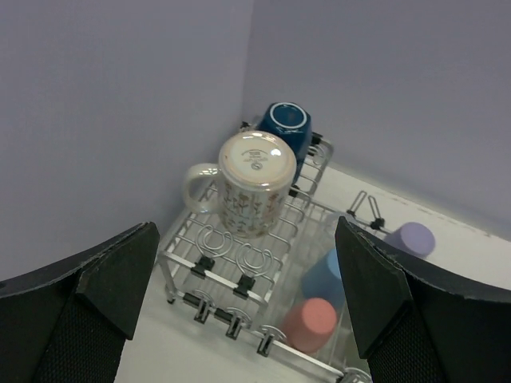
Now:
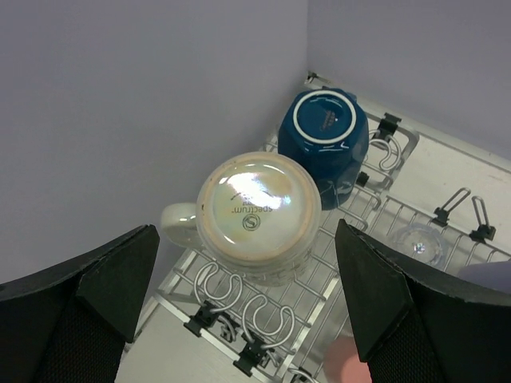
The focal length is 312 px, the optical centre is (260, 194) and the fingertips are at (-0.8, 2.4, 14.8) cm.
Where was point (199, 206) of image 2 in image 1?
[223, 156]
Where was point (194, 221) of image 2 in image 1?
[214, 171]
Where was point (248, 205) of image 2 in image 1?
[253, 157]
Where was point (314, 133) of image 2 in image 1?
[283, 122]
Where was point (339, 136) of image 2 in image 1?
[298, 125]
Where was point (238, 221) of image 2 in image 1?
[248, 165]
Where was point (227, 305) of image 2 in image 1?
[222, 252]
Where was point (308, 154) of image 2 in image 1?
[281, 134]
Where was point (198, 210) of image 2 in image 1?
[222, 159]
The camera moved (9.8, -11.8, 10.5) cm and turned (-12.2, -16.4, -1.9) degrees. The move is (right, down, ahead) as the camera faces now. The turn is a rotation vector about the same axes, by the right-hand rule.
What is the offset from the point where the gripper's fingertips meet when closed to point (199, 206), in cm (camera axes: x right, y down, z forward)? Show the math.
Match in image 1: (223, 156)
Lens distortion: small
Without the rotation = (223, 156) rotated by (12.2, 16.4, 1.9) degrees = (316, 85)
Parallax in y = 85 − 206 = -121 px
Pixels from centre = 85 − 194 = -109 px
Depth = (focal length × move down − pixels from centre × move ahead) ÷ parallax = (312 × (-11.8) − (-109) × 10.5) ÷ (-121) = (-3681.6 − (-1144.5)) ÷ (-121) = -2537.1 ÷ (-121) = 21.0 cm
Right of the camera = (x − centre x) × depth ÷ focal length = (199 − 260) × 21.0 ÷ 312 = -4.1 cm
Down from the camera = (y − centre y) × depth ÷ focal length = (206 − 194) × 21.0 ÷ 312 = 0.8 cm
From the fingertips = (right, down, depth) − fingertips = (-4.1, 0.8, 21.0) − (-0.8, 2.4, 14.8) = (-3.3, -1.6, 6.2) cm
Is that point where the fingertips would close? no
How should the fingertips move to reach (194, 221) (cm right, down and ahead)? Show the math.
Match in image 1: (214, 171)
Lens distortion: small
Without the rotation = (214, 171) rotated by (12.2, 16.4, 1.9) degrees = (306, 102)
Parallax in y = 102 − 221 = -119 px
Pixels from centre = 102 − 194 = -92 px
Depth = (focal length × move down − pixels from centre × move ahead) ÷ parallax = (312 × (-11.8) − (-92) × 10.5) ÷ (-119) = (-3681.6 − (-966)) ÷ (-119) = -2715.6 ÷ (-119) = 22.8 cm
Right of the camera = (x − centre x) × depth ÷ focal length = (194 − 260) × 22.8 ÷ 312 = -4.8 cm
Down from the camera = (y − centre y) × depth ÷ focal length = (221 − 194) × 22.8 ÷ 312 = 2.0 cm
From the fingertips = (right, down, depth) − fingertips = (-4.8, 2.0, 22.8) − (-0.8, 2.4, 14.8) = (-4.0, -0.4, 8.0) cm
Is that point where the fingertips would close? no
